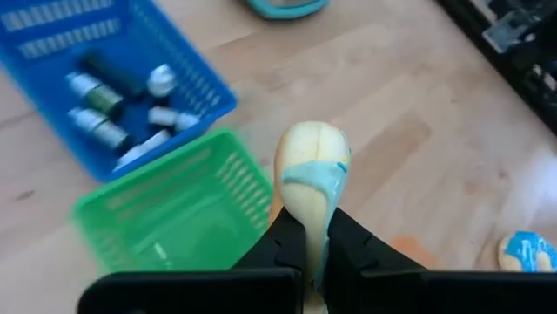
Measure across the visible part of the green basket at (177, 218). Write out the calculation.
Actual span ≈ 11.4 cm
Edge pixels: (100, 260), (266, 176)
Span in the image = √((266 - 100)² + (260 - 176)²) = 186 px
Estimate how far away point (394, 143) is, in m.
0.357
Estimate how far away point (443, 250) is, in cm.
32.0
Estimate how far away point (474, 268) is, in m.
0.328
